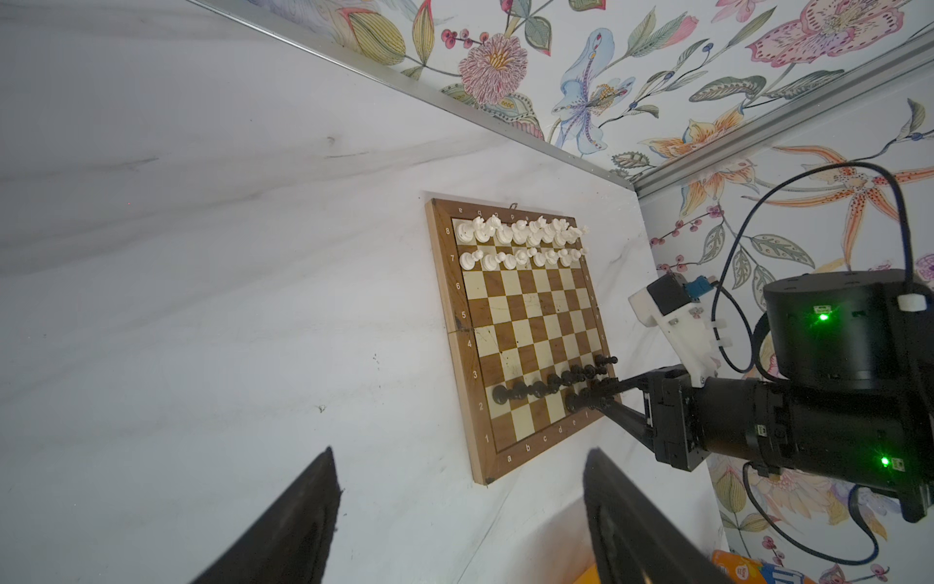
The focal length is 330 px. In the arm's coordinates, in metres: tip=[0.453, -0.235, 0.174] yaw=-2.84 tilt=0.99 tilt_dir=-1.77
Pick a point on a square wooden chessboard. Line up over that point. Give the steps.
Square wooden chessboard: at (523, 321)
Going straight down, the gripper lands at: (311, 441)
Error right in the picture ~ 0.191 m
Error up in the picture ~ 0.101 m
Picture right, in the arm's axes = (cos(yaw), sin(yaw)) = (cos(-2.84), sin(-2.84)) = (-0.955, -0.297)
Picture up, in the arm's axes = (-sin(yaw), cos(yaw)) = (0.297, -0.955)
Move = error right * picture right + error up * picture up = 0.191 * (-0.955, -0.297) + 0.101 * (0.297, -0.955) = (-0.152, -0.153) m
Goal = tip + move = (0.453, -0.235) + (-0.152, -0.153) = (0.301, -0.388) m
Distance to move = sqrt((-0.152)**2 + (-0.153)**2) = 0.216 m
Lined up before moving (within 0.02 m)? 0.216 >= 0.02, so no
